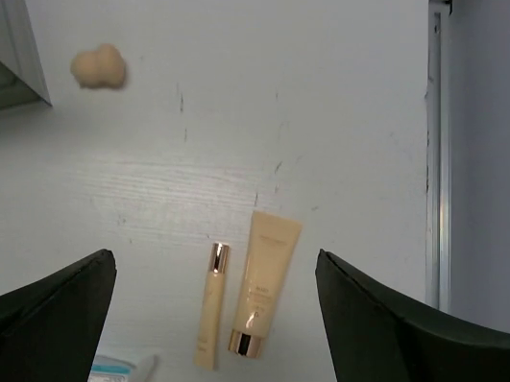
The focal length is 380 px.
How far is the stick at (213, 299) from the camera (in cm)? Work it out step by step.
True size ≈ 12.6 cm
Opposite edges: (204, 367), (221, 243)
Size in pixels = √((221 − 204)² + (367 − 243)²) = 125 px
Depth = focal length × true size ÷ size in pixels = 380 × 12.6 ÷ 125 = 38.3 cm
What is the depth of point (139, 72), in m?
0.416
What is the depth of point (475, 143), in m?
0.418
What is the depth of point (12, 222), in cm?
39.7
